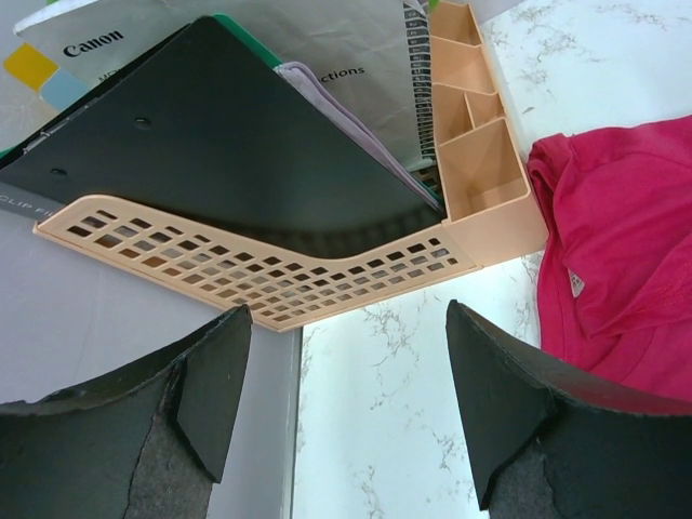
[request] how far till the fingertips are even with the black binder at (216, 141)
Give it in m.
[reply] about 0.119m
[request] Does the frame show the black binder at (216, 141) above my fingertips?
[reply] yes
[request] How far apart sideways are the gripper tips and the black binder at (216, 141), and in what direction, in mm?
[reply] left by 73mm
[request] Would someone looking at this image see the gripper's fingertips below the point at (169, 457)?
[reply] no
